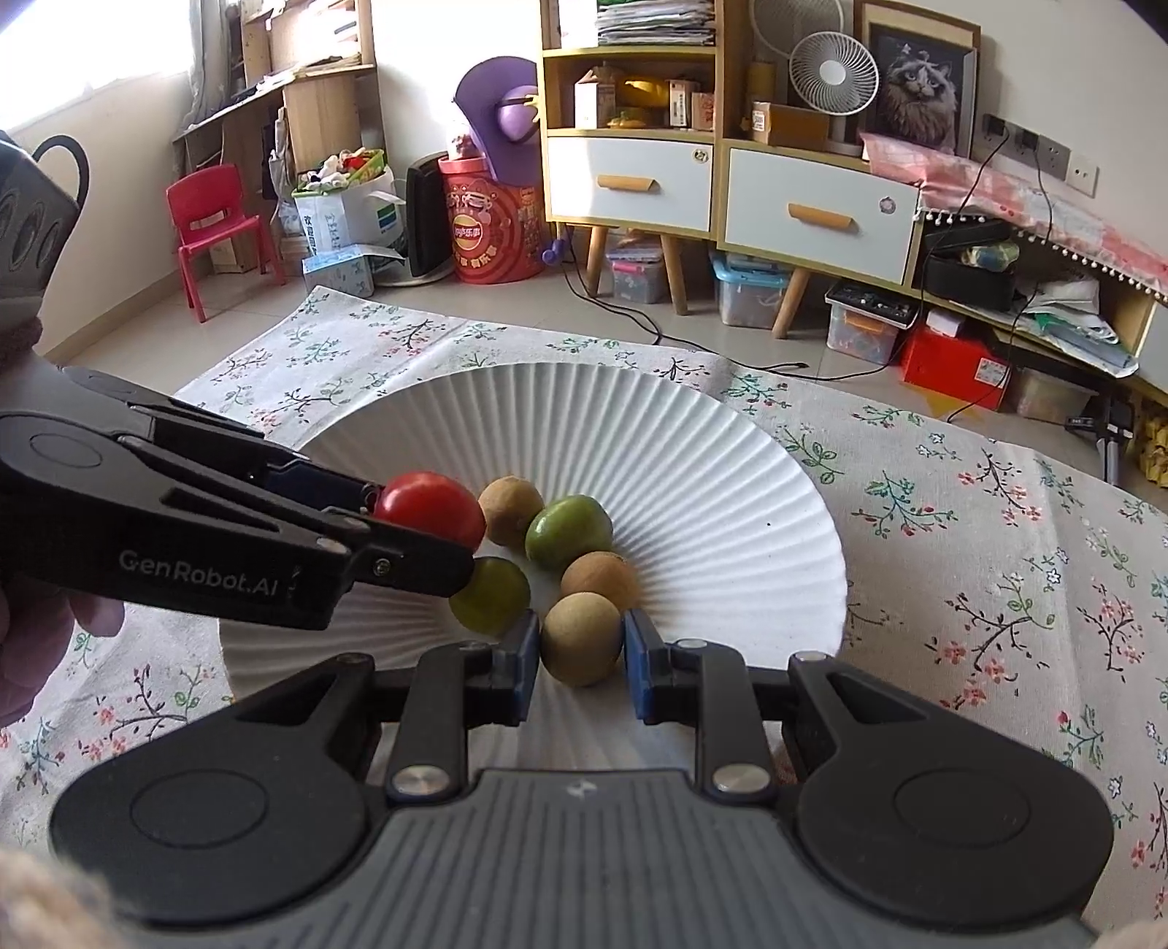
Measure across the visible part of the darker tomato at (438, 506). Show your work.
Real size ≈ 3.7 cm
Edges: (384, 488), (485, 522)
Size in the image = √((485 − 384)² + (522 − 488)²) = 107 px
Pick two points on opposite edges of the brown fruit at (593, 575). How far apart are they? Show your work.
Real size ≈ 2.5 cm
Edges: (567, 568), (640, 589)
Size in the image = √((640 − 567)² + (589 − 568)²) = 76 px
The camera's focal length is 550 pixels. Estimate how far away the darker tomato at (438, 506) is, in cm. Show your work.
Depth = focal length × real size / size in the image = 550 × 3.7 / 107 = 19.0 cm
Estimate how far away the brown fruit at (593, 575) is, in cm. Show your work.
Depth = focal length × real size / size in the image = 550 × 2.5 / 76 = 18.1 cm
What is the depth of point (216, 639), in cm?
19.0
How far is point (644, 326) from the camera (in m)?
1.101
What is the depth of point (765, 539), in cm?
18.2
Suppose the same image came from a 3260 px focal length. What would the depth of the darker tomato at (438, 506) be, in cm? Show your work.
Depth = focal length × real size / size in the image = 3260 × 3.7 / 107 = 112.7 cm
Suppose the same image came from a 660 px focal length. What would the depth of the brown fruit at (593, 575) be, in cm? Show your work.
Depth = focal length × real size / size in the image = 660 × 2.5 / 76 = 21.7 cm
